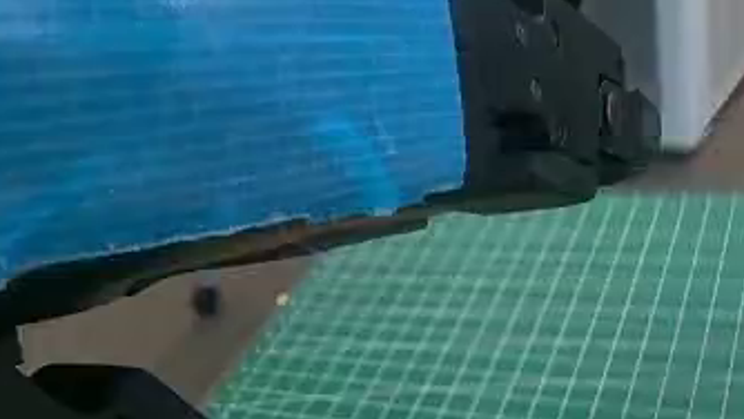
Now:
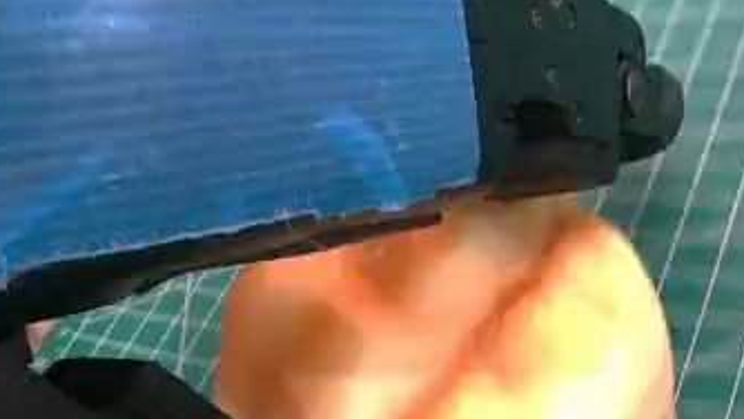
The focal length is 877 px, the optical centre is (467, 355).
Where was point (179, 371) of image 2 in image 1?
out of view
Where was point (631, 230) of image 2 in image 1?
out of view
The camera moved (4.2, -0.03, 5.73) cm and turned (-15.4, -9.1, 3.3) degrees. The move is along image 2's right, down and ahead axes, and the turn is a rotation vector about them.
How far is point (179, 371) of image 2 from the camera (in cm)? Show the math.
In image 1: out of view, so can't triangulate
Estimated depth ≈ 20.6 cm
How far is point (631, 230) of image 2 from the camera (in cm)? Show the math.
In image 1: out of view, so can't triangulate
Estimated depth ≈ 18.7 cm
